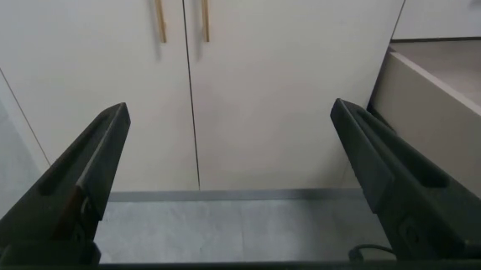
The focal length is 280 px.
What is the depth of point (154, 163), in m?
0.686
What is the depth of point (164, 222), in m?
0.779
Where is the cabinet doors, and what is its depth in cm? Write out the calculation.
Location: (279, 69)
Edges: (191, 78), (374, 78)
Apparent span = 374 − 191 = 183 px
Physical span ≈ 36.6 cm
Distance from the camera = focal length × physical span ÷ apparent span = 280 × 36.6 ÷ 183 = 56.0 cm
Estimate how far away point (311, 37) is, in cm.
50.0
